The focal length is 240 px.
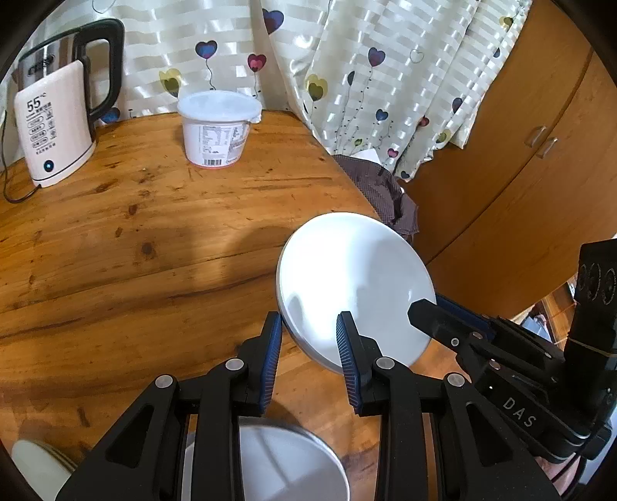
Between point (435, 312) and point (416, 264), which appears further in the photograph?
point (416, 264)

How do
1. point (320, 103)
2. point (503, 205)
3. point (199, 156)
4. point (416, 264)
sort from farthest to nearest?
point (503, 205)
point (320, 103)
point (199, 156)
point (416, 264)

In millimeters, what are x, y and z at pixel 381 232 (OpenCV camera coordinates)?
(55, -20, 169)

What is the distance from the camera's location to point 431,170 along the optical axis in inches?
31.83

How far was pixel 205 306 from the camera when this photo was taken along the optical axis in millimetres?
200

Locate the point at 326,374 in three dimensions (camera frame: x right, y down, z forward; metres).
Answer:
(0.018, 0.106, 0.200)

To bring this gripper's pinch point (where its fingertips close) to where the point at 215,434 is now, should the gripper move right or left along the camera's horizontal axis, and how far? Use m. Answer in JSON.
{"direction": "left", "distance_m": 0.024}

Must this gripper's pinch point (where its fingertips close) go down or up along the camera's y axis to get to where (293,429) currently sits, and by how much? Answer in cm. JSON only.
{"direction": "down", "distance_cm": 7.7}

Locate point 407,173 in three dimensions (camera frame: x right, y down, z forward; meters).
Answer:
(0.393, -0.332, 0.823)

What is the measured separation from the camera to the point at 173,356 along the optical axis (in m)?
0.17

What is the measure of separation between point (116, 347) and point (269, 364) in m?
0.17

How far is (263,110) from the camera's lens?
466 mm

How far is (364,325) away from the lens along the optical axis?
158mm

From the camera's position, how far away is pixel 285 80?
0.38 meters

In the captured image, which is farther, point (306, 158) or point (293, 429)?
point (306, 158)

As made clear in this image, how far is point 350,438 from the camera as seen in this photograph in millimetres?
169

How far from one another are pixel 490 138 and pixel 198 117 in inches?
34.92

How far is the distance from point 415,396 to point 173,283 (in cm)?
21.4

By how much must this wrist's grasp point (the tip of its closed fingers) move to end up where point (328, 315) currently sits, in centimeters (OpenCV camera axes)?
(1.4, 0.2, 1.9)

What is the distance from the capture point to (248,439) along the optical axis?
0.345 ft

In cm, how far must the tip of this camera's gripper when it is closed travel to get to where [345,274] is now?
5.3

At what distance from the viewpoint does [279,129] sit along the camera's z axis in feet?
1.40

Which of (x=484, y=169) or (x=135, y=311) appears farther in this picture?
(x=484, y=169)

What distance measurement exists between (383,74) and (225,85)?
47.1cm

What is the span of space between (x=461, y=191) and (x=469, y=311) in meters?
0.81

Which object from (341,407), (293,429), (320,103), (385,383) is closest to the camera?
(385,383)

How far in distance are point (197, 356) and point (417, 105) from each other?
2.820 feet
